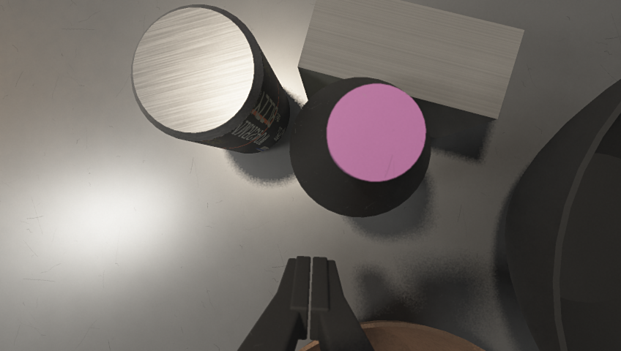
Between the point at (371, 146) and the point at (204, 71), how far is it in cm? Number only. 10.8
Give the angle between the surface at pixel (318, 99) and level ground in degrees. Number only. 58
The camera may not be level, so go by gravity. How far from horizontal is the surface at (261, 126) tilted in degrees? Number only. 90
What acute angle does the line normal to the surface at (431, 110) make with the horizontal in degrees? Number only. 0
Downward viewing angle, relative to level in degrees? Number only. 86
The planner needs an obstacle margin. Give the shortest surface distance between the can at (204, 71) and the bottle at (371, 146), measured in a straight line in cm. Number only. 2.5
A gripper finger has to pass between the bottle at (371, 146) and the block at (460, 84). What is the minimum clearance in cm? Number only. 0.4
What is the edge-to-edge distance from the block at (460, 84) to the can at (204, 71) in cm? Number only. 1.7
